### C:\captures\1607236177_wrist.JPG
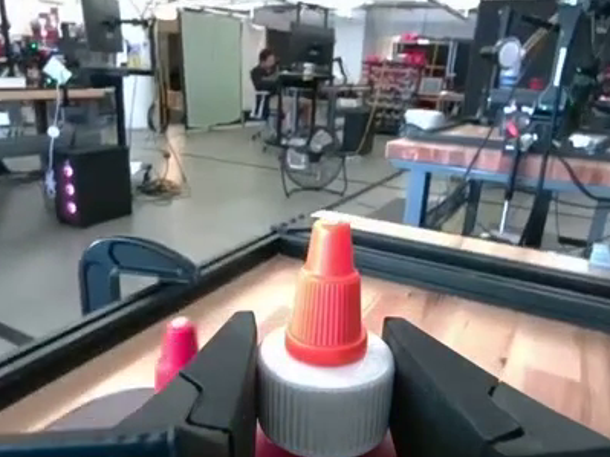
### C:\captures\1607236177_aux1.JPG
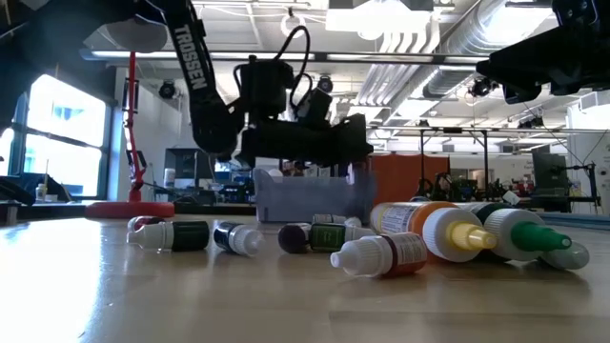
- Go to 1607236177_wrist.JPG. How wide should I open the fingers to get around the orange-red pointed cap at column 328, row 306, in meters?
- ~0.012 metres.
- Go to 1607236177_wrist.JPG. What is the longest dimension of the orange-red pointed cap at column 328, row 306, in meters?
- ~0.026 metres.
